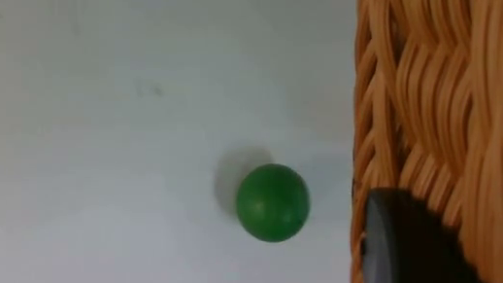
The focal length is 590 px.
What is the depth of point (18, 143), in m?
0.308
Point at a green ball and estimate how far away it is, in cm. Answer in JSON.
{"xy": [273, 205], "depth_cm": 33.2}
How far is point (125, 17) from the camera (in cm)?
33.2
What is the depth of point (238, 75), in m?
0.363
